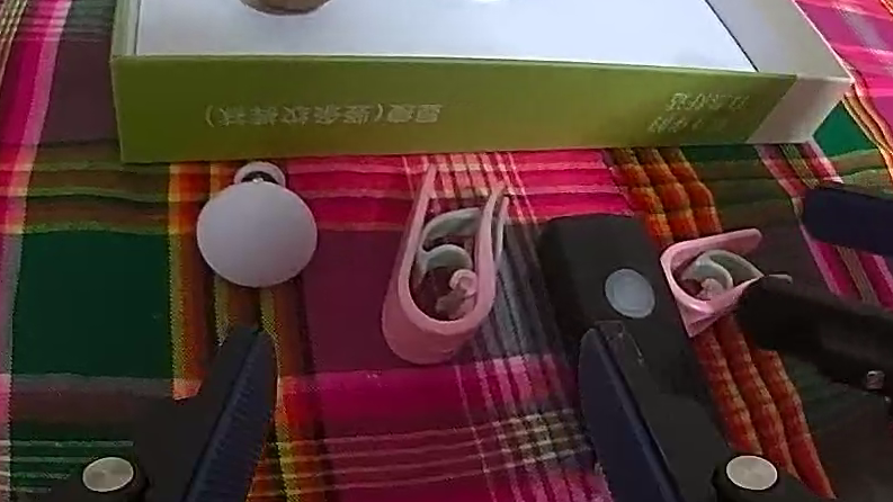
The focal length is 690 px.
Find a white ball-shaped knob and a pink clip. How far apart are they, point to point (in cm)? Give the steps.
White ball-shaped knob: pixel (255, 232), depth: about 14.0 cm
Pink clip: pixel (423, 333), depth: about 13.8 cm
Gap across the image: about 4.0 cm
Depth gap = 14.0 - 13.8 = 0.2 cm
Straight-line distance = sqrt(gap across the image^2 + depth gap^2) = sqrt(4.0^2 + 0.2^2) = 4.0 cm
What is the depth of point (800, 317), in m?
0.137
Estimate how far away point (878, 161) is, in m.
0.247
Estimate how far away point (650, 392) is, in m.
0.092
